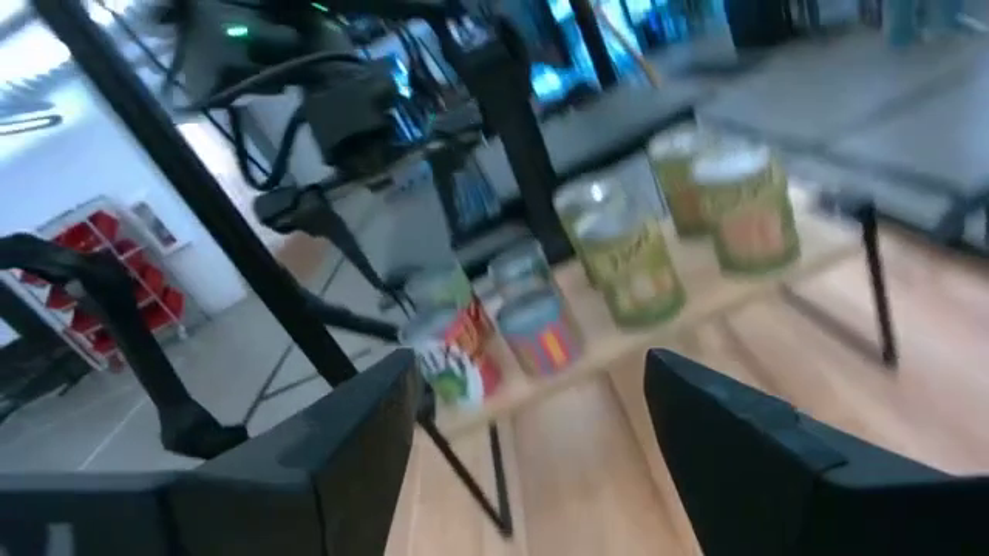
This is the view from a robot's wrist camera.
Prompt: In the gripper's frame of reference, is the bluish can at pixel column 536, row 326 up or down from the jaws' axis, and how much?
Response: The gripper should go 130 millimetres down.

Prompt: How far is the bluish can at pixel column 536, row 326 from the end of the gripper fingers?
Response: I'd put it at 320 millimetres.

